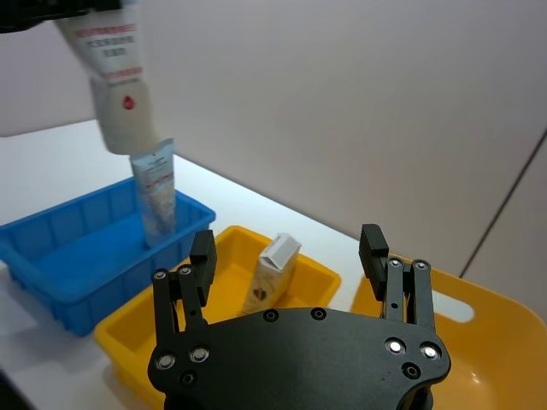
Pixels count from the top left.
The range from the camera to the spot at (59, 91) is 852 mm.
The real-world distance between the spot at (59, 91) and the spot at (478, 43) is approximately 920 mm.
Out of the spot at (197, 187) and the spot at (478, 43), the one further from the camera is the spot at (197, 187).
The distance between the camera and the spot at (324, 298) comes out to 408 mm.
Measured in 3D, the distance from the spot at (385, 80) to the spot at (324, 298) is 345 mm.
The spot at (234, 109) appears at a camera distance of 693 mm.
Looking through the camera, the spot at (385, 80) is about 520 mm away.
